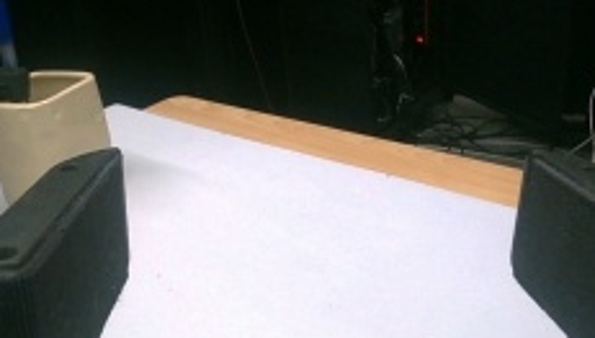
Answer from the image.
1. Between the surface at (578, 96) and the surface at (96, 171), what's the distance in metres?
approximately 1.967 m
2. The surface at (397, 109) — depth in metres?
approximately 2.061 m
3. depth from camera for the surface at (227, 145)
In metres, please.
approximately 0.596 m
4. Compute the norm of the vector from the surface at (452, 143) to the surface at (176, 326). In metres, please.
approximately 1.846 m
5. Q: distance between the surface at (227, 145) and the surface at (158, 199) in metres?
approximately 0.123 m
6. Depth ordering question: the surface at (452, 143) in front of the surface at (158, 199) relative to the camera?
no
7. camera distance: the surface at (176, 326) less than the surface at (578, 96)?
yes
